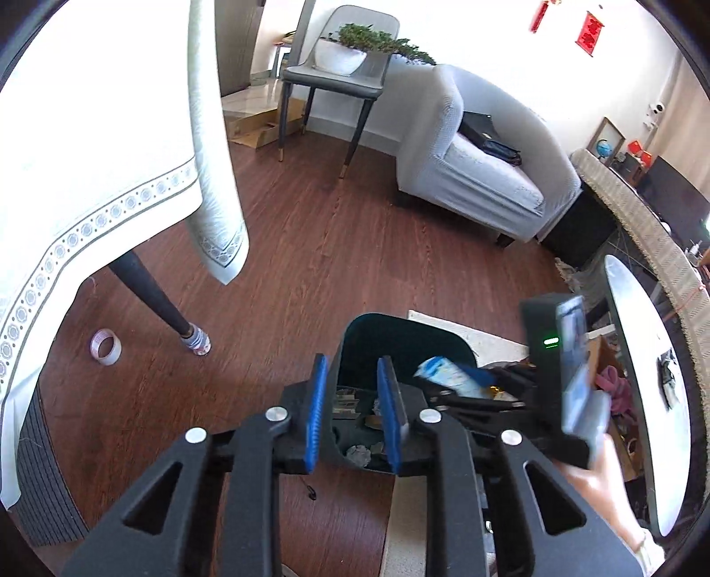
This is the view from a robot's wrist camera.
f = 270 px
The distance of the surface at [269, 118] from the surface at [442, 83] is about 98cm.
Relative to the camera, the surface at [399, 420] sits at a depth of 8cm.
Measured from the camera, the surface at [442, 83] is 68cm away.
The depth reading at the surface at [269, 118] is 124cm.
